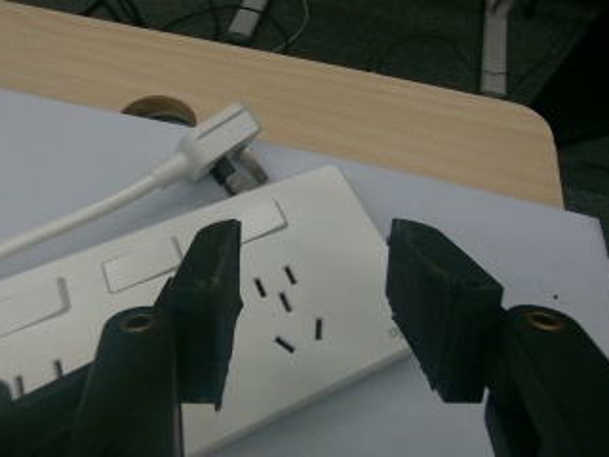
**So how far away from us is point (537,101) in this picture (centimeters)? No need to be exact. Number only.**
101

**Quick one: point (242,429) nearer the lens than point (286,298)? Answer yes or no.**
Yes.

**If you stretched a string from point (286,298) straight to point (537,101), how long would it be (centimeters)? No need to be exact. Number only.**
107

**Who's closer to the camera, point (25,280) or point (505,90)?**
point (25,280)

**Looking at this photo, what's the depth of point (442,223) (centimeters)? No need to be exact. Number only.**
21

